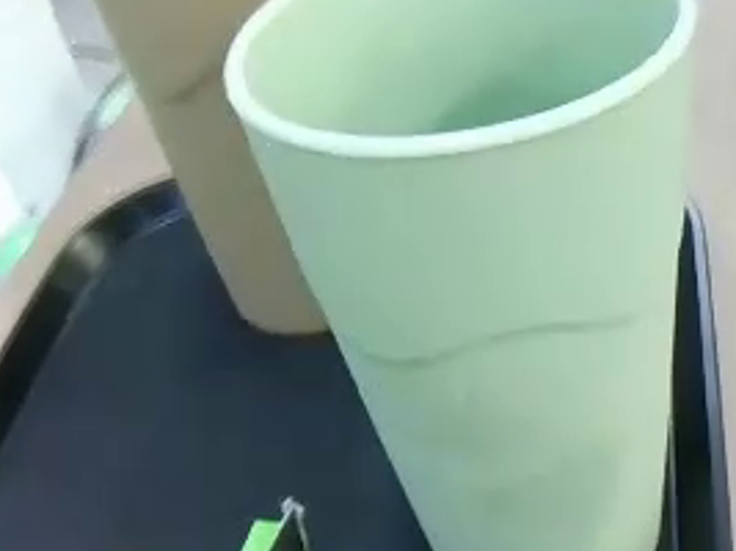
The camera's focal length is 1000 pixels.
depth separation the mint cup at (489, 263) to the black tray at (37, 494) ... 17.1 cm.
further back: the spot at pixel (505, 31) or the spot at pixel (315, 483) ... The spot at pixel (315, 483).
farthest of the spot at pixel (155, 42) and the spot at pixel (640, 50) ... The spot at pixel (155, 42).
